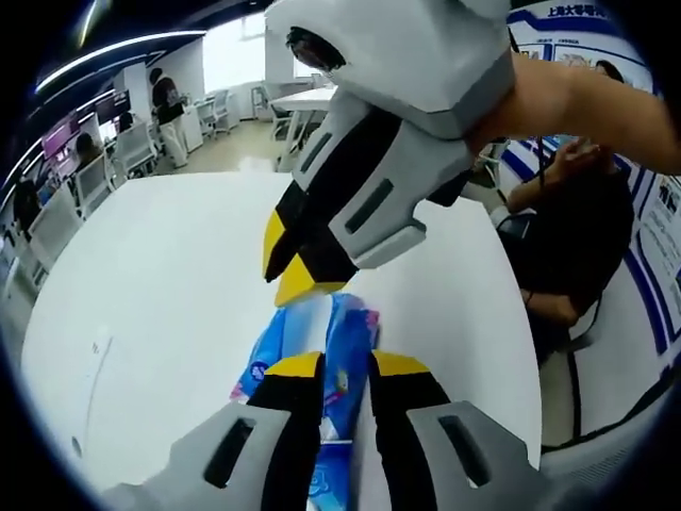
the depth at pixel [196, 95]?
2972 millimetres
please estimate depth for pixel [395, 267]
283 millimetres
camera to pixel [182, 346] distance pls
186 millimetres
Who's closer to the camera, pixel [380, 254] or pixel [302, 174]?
pixel [380, 254]
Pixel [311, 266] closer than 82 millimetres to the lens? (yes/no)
no
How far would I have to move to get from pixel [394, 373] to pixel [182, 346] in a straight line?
235 millimetres
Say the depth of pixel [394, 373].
86 millimetres
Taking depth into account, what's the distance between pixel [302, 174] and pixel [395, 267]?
198 millimetres
